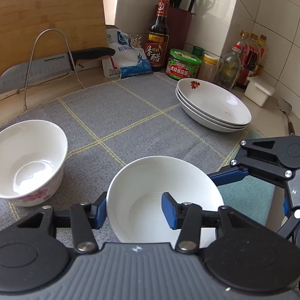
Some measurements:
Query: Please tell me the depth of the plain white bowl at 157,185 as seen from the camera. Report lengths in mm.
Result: 164 mm
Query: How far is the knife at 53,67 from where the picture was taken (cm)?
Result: 28.1 cm
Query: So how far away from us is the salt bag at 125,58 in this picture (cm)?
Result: 40.5 cm
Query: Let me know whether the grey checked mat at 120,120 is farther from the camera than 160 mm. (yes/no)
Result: Yes
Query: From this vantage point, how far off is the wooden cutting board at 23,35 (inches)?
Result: 8.0 in
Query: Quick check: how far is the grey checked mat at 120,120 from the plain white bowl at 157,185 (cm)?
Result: 16.4 cm
